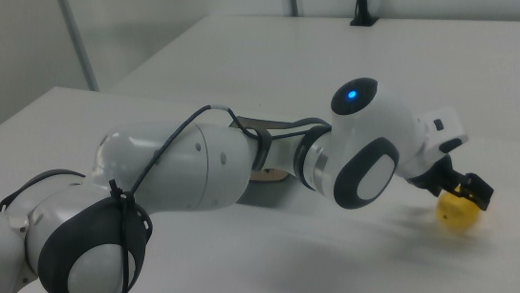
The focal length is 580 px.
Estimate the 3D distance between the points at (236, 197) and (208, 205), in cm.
3.7
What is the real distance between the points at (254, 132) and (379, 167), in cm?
18.0
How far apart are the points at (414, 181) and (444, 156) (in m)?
0.060
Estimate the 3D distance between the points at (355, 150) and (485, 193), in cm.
27.2
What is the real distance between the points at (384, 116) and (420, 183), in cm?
17.7
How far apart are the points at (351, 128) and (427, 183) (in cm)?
19.9
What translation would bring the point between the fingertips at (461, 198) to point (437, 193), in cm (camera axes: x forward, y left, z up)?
3.1, 3.1, 0.5
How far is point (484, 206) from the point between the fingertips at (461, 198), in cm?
5.4
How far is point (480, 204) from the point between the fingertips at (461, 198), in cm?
5.5
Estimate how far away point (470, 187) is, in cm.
88.9
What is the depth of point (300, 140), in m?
0.867
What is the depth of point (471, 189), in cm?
89.1
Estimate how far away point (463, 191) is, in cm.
93.1
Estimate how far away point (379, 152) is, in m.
0.789
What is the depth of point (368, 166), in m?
0.785
